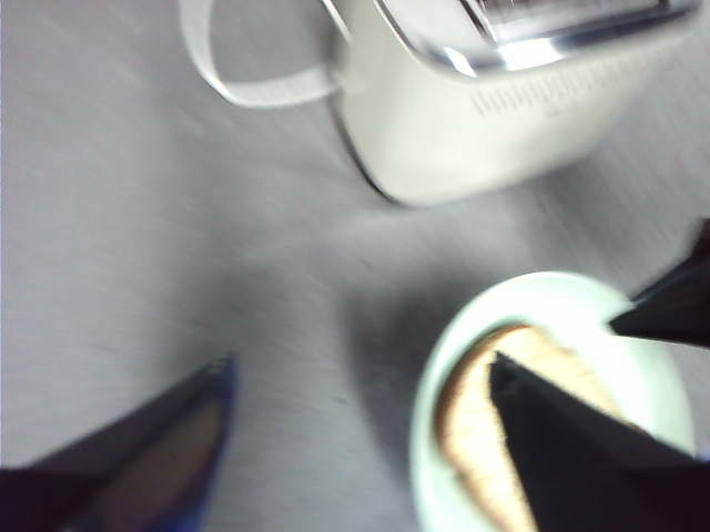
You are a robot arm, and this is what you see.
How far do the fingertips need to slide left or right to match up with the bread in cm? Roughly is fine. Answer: Right 5 cm
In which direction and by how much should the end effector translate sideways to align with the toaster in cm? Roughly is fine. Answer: Right 7 cm
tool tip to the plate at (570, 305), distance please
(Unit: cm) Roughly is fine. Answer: About 21 cm
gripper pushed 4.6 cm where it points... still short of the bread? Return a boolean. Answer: True
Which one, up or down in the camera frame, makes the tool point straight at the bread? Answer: Down
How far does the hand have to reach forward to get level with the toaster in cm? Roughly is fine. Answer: About 24 cm
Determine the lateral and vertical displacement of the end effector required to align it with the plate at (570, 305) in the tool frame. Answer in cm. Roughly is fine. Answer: Right 13 cm; down 6 cm
